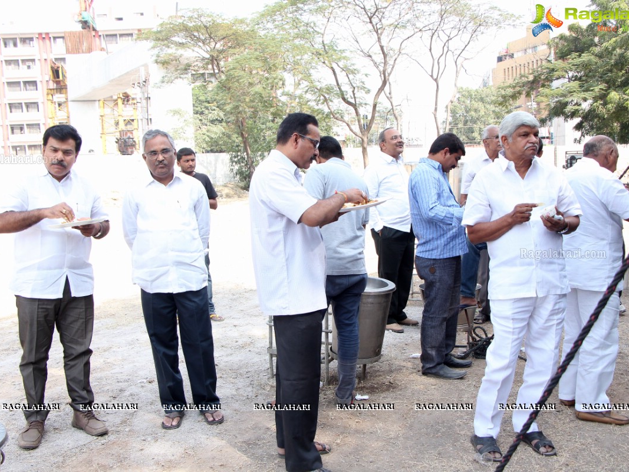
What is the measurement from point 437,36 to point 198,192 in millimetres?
25586

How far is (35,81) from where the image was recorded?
7383 centimetres

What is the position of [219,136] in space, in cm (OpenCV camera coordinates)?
(-558, -584, 3229)

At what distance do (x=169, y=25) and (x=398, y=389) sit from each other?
25.7 meters

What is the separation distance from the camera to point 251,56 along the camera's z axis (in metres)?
24.6

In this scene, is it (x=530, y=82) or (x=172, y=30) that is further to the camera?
(x=172, y=30)

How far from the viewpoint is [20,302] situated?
3.54 metres

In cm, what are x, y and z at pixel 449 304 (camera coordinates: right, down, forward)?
(112, 57, 453)

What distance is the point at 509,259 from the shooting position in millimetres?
3183

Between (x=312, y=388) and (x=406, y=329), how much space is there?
3215 mm

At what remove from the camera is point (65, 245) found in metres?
3.61

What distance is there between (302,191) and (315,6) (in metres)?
23.2

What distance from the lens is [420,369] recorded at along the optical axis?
481cm

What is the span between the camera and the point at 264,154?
28112 millimetres

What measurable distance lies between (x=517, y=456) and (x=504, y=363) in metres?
0.60

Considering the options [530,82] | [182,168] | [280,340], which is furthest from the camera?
[530,82]

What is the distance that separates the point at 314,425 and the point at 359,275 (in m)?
1.19

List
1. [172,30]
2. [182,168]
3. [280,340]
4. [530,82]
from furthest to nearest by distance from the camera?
[172,30]
[530,82]
[182,168]
[280,340]

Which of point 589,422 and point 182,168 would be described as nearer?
point 589,422

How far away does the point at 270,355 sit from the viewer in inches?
180

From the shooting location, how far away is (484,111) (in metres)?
66.5

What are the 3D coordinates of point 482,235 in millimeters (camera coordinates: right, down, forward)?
(998, -2, 3249)

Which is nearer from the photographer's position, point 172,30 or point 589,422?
point 589,422
